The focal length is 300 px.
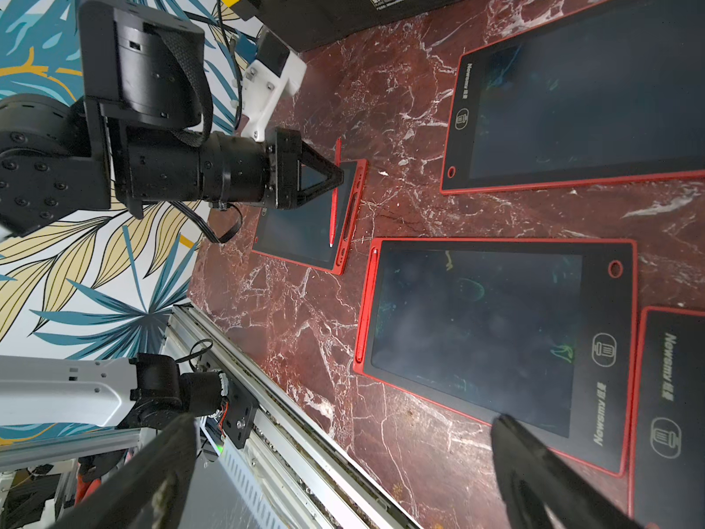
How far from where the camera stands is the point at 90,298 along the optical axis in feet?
1.910

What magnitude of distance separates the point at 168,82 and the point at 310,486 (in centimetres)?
39.2

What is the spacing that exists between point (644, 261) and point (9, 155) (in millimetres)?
403

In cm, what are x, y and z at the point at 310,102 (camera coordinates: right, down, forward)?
(-7.0, -24.8, 48.5)

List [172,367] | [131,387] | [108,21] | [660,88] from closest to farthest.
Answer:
[108,21] < [660,88] < [131,387] < [172,367]

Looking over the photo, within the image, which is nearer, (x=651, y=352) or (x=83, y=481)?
(x=651, y=352)

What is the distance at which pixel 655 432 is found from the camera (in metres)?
0.188

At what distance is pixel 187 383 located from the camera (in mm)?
439

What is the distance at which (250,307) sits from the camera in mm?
494

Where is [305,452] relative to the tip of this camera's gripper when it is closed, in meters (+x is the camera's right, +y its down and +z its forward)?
(-0.056, 0.168, 0.273)

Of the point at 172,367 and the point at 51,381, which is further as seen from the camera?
the point at 172,367

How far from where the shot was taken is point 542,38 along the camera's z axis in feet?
0.886

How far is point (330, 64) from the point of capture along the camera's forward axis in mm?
470

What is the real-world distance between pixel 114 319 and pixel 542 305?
2.530 ft

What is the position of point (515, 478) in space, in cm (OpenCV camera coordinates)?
(4.5, 5.6, 8.5)

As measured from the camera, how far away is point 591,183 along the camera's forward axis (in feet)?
0.754

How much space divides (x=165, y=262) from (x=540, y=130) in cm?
73.2

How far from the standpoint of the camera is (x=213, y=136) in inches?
9.68

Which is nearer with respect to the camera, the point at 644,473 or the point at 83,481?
the point at 644,473

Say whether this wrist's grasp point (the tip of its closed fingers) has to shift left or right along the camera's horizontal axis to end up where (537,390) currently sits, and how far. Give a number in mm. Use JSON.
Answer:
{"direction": "right", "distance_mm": 140}

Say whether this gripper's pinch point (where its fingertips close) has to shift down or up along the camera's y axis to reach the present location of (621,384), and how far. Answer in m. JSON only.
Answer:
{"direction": "down", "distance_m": 0.023}

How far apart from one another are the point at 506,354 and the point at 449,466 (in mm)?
104

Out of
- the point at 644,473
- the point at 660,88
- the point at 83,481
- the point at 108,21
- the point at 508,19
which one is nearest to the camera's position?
the point at 108,21

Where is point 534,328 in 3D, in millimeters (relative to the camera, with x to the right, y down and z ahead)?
(140, 46, 236)

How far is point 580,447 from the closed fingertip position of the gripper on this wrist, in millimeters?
204

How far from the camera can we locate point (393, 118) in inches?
14.46

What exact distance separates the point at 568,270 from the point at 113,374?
1.606 feet
